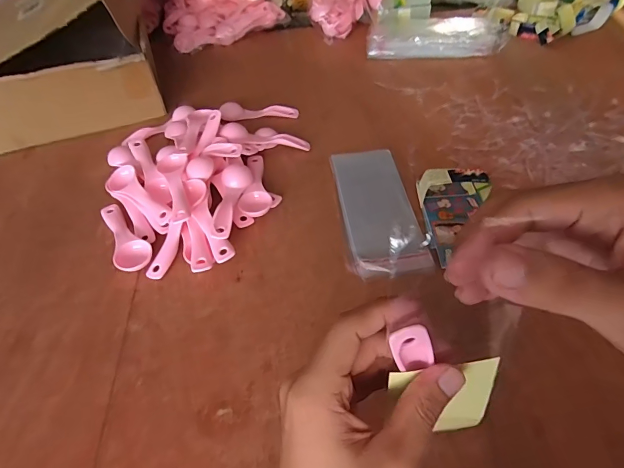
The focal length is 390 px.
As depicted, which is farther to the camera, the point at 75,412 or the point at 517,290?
the point at 75,412

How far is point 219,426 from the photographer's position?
297 millimetres

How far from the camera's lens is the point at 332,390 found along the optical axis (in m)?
0.186

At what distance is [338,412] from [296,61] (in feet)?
2.088

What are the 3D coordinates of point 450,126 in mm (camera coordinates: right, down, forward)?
(189, -146, 534)

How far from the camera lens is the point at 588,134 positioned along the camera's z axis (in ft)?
1.663

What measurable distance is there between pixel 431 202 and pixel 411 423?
0.281 m

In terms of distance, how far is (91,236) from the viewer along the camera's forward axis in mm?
444

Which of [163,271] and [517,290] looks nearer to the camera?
[517,290]

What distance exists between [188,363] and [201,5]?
742 millimetres

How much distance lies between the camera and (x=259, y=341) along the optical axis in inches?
13.39

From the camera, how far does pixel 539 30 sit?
2.219 ft

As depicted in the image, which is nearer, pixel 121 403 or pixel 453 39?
pixel 121 403

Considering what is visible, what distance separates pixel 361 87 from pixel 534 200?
49.6 centimetres

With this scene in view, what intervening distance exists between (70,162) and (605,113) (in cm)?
74.0

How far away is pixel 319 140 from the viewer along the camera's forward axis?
524mm

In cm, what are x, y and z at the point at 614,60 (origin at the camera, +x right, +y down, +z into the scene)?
(49.4, -28.4, 64.0)

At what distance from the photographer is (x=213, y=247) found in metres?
0.387

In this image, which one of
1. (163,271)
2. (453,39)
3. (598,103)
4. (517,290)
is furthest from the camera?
(453,39)

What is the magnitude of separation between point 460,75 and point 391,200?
32.3 centimetres

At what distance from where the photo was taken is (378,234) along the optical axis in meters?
0.407

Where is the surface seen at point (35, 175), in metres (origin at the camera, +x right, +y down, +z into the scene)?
(-0.377, -0.080, 0.533)

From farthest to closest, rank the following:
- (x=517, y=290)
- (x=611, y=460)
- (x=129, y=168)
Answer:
(x=129, y=168), (x=611, y=460), (x=517, y=290)
